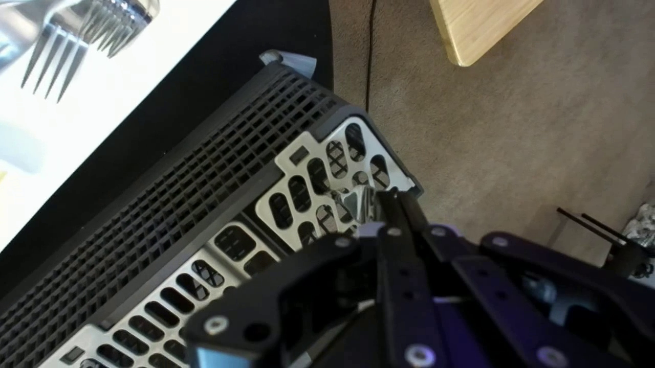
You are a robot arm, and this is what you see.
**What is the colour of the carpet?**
Brownish beige

**Can you tell if the spot seen at 313,206 is more than 0.1m away from the camera? Format: JSON**
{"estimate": true}

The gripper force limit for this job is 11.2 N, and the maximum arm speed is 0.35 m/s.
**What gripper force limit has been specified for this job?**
11.2 N

**Give me the range from the camera to pixel 522,90. In m, please. Format: JSON**
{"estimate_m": 1.725}

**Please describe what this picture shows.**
The picture shows a black robotic gripper over a dark grey slotted basket with light grey perforated lids, beside a white surface holding metal forks and above a brownish carpet.

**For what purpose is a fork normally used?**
A fork is normally used for picking up and eating food.

